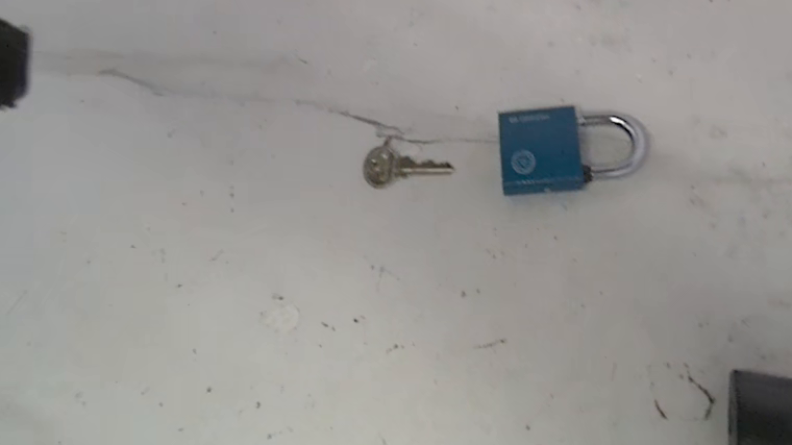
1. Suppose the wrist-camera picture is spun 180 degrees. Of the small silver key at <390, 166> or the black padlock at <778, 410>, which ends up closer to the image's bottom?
the small silver key
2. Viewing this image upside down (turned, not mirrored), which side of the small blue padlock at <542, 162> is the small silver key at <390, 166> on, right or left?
right
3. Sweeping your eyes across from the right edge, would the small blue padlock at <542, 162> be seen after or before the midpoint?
before
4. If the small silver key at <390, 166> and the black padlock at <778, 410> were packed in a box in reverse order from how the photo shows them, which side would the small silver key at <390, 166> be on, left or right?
right
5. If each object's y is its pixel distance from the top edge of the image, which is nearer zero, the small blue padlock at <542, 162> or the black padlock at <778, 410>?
the small blue padlock
